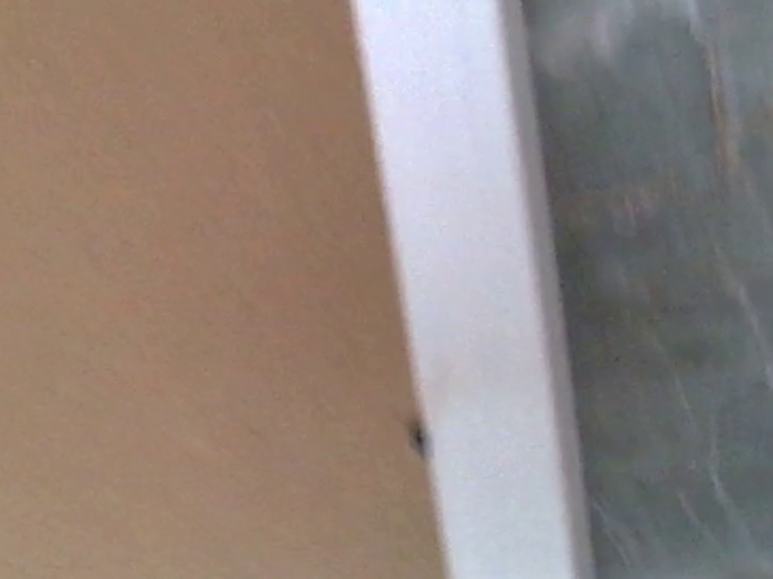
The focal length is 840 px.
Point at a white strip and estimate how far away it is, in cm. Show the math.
Position in the image: (448, 258)
Endpoints: (410, 345), (559, 320)
Size in the image = sqrt((559 - 410)^2 + (345 - 320)^2) = 151 px
Real size: about 2.3 cm
Distance = focal length * real size / size in the image = 840 * 2.3 / 151 = 12.8 cm
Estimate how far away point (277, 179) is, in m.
0.14
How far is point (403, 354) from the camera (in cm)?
13.7
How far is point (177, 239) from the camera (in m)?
0.14
